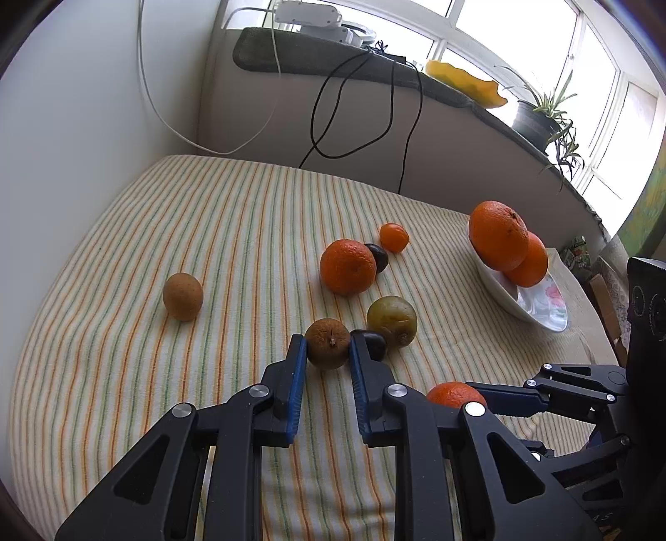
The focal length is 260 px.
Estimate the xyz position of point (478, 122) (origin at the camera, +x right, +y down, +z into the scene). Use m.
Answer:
(0.303, -0.311, 0.378)

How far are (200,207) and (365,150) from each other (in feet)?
1.08

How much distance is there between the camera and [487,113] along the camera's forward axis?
36.5 centimetres

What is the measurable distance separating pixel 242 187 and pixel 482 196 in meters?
0.54

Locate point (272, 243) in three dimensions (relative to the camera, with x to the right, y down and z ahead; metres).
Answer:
(-0.044, -0.026, 0.199)

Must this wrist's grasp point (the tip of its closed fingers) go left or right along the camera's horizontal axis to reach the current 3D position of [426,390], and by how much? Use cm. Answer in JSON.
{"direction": "right", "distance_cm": 6.2}

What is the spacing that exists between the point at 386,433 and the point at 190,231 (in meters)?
0.19

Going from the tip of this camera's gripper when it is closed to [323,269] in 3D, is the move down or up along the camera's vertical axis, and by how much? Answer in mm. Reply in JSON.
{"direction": "up", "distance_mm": 40}

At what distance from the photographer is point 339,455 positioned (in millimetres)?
104

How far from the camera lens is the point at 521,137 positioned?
1.293ft

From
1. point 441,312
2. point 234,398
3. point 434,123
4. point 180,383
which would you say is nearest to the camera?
point 234,398

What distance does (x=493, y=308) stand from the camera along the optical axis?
0.22 metres

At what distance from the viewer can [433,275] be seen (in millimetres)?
230

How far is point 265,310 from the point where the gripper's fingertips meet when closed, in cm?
4.7

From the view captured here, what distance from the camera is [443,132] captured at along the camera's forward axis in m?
0.40

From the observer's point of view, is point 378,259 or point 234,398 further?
point 378,259

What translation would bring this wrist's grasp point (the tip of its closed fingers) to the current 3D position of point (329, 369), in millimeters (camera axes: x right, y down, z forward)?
(1, 12, -7)

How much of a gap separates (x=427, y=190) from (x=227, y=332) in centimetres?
49.8

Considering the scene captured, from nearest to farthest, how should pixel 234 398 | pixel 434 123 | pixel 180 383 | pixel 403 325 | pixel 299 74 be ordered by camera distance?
pixel 234 398 → pixel 180 383 → pixel 403 325 → pixel 299 74 → pixel 434 123

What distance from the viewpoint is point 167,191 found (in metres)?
0.21

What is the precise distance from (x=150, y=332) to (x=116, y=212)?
0.457 ft

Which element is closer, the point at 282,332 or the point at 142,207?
the point at 282,332

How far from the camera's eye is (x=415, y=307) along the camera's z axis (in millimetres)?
194

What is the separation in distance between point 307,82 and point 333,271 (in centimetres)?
35.1

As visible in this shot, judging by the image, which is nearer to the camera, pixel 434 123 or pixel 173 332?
pixel 173 332

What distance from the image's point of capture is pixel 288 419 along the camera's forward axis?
0.237 ft

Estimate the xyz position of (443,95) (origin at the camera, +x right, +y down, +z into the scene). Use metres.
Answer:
(0.209, -0.329, 0.345)
